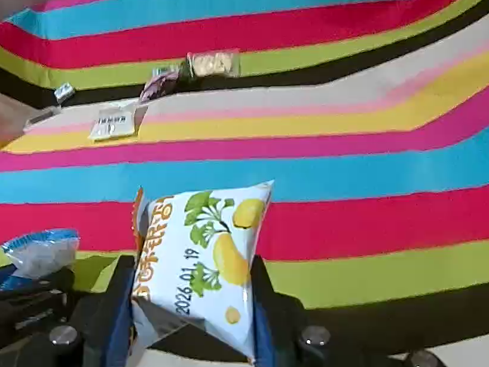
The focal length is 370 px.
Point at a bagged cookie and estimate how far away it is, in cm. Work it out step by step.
Location: (196, 238)
Edge pixels: (139, 257), (249, 268)
Span in pixels = sqrt((249 - 139)^2 + (268 - 257)^2) = 111 px
Physical span: about 3.4 cm
Depth = focal length * physical span / span in pixels = 370 * 3.4 / 111 = 11.3 cm
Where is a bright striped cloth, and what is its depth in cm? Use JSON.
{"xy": [422, 114], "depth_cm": 35.2}
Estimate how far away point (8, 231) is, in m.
0.354
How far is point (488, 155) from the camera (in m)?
0.280
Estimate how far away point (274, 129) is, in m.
0.406
